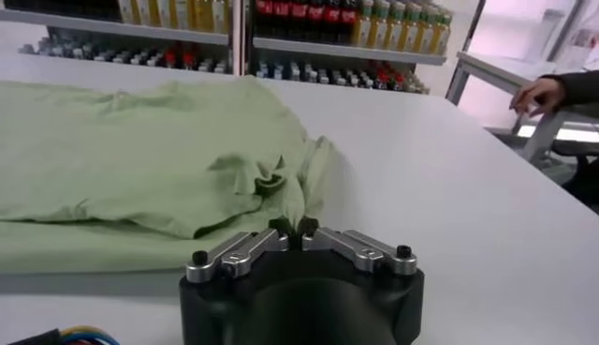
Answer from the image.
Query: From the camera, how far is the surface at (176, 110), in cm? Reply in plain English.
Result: The z-distance from the camera to the surface at (176, 110) is 40.5 centimetres.
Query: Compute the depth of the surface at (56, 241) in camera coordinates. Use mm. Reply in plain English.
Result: The surface at (56, 241) is at a depth of 215 millimetres.
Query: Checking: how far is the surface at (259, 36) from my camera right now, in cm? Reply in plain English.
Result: The surface at (259, 36) lies at roughly 128.8 centimetres from the camera.
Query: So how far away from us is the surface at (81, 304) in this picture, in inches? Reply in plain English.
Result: Along the camera's viewing axis, the surface at (81, 304) is 7.8 inches out.
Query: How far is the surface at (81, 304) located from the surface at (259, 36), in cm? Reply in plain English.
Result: The vector from the surface at (81, 304) to the surface at (259, 36) has a length of 127.7 centimetres.
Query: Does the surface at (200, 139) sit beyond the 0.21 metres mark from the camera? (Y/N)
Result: Y
